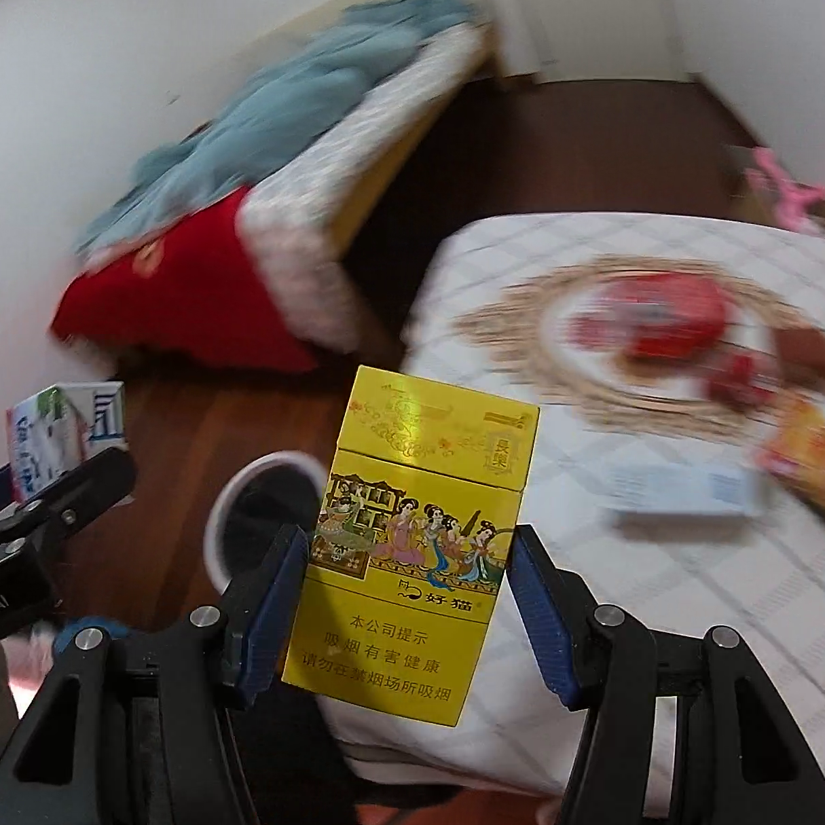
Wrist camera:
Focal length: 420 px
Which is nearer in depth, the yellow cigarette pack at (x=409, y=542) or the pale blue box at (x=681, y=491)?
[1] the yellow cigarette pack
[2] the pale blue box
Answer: 1
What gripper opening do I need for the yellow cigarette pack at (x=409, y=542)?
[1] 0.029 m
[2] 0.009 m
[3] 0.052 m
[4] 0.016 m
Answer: 3
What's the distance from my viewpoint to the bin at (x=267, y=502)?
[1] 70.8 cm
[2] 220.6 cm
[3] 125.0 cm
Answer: 1
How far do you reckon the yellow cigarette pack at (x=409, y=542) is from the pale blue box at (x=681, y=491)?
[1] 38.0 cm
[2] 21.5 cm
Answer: 2
